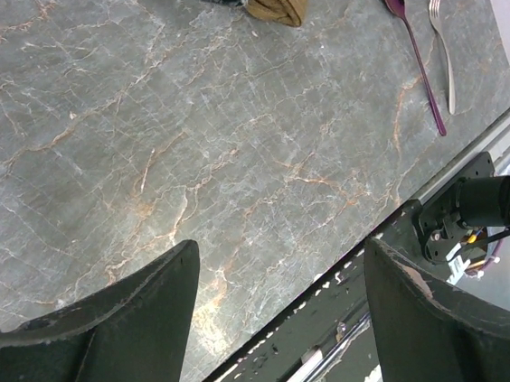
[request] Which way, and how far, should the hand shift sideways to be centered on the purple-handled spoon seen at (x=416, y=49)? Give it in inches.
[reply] Something like 6.6 inches to the right.
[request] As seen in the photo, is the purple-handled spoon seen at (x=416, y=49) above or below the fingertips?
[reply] The purple-handled spoon seen at (x=416, y=49) appears above the fingertips in the photo.
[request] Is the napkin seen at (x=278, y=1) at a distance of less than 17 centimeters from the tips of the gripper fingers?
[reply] nope
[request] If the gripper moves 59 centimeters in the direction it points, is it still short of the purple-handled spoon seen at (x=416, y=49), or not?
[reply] nope
